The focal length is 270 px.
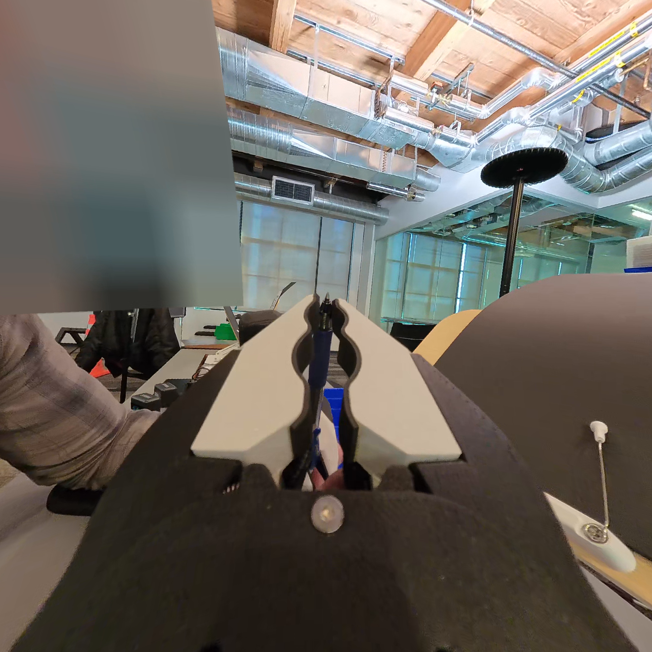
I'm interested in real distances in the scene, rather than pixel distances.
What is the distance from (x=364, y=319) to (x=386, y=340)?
1.6 cm

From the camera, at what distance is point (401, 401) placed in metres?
0.077

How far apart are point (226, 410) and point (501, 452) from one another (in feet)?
0.226

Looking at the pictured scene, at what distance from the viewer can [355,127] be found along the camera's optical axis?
9.069 ft

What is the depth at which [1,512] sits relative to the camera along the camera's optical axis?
1.197ft

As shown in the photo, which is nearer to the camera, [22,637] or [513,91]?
[22,637]

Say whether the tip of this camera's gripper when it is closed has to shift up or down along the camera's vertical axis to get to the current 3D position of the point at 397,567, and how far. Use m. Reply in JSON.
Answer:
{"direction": "down", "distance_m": 0.053}

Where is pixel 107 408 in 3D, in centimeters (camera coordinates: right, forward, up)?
(-29.1, 36.5, -11.0)

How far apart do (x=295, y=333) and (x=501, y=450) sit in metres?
0.071

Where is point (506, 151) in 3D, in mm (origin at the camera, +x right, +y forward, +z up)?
(1765, 2679, 1708)

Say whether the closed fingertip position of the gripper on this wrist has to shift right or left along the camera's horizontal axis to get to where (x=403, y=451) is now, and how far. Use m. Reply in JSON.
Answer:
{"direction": "right", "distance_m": 0.018}

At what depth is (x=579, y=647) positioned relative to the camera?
3.7 cm

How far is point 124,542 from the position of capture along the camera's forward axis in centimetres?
4.9

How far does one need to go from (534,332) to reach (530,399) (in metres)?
0.109

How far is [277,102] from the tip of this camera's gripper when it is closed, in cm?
313.7

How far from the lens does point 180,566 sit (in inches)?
1.70

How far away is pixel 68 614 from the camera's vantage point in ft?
0.135

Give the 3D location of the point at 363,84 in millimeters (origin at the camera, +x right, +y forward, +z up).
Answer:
(414, 2993, 2640)

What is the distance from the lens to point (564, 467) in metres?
0.224

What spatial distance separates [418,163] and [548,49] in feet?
5.536

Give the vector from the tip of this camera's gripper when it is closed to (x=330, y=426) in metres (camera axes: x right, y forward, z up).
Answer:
(0.003, 0.075, -0.098)

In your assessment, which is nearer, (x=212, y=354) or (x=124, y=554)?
(x=124, y=554)

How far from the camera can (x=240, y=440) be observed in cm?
6.6

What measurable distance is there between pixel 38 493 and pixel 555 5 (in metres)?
3.877

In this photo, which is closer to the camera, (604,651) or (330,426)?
(604,651)

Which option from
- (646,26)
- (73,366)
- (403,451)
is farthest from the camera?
(646,26)

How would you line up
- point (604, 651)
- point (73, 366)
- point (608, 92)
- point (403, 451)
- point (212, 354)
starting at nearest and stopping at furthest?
point (604, 651)
point (403, 451)
point (73, 366)
point (212, 354)
point (608, 92)
